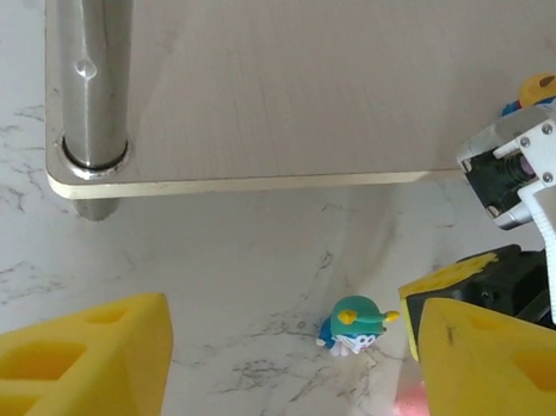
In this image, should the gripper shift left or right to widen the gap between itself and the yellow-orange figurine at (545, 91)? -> Left.
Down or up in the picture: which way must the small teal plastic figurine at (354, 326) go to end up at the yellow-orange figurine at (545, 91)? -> Up.
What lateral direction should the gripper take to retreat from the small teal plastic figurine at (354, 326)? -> Left.
